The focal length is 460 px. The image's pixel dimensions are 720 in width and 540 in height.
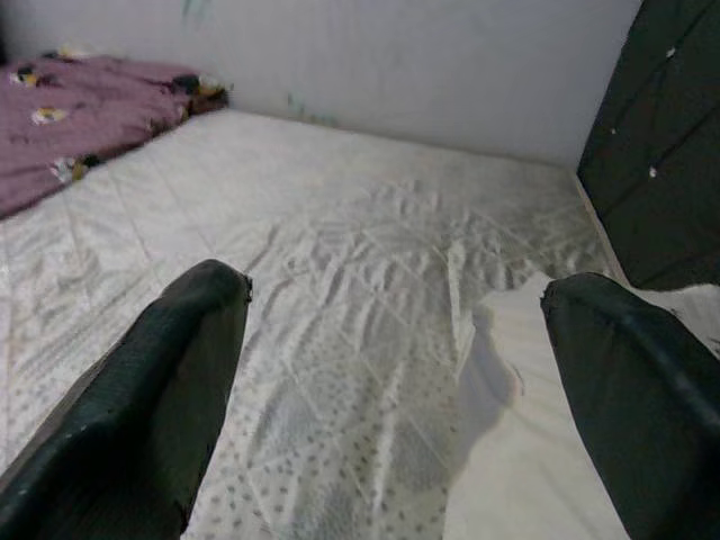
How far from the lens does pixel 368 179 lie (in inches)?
42.59

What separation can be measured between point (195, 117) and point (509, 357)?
118.0cm

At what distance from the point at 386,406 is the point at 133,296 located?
1.317ft

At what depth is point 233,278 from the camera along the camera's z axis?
9.0 centimetres

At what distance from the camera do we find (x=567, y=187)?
1.150 metres

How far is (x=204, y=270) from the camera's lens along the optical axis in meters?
0.087

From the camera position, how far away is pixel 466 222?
95.8 centimetres

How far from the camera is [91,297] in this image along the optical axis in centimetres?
65.3

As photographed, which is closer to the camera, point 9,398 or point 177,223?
point 9,398

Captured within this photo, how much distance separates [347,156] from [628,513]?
1162 mm

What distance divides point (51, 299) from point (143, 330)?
2.327 feet

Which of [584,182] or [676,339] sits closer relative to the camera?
[676,339]

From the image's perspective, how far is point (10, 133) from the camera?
103.3 cm

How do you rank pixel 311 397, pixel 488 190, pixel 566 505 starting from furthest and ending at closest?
pixel 488 190 → pixel 311 397 → pixel 566 505

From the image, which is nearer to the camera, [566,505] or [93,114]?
[566,505]

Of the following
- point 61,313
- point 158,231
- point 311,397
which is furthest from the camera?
point 158,231

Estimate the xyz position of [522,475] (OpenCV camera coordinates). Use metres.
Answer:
(0.126, 0.167, 0.358)

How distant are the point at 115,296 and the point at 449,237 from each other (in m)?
0.592

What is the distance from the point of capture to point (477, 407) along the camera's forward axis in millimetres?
457

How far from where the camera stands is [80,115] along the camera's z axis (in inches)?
45.09

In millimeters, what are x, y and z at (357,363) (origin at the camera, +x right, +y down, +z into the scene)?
(-7, 132, 604)

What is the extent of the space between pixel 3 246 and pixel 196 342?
0.867 metres

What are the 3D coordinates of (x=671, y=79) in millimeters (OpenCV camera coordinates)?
(562, -337, 831)
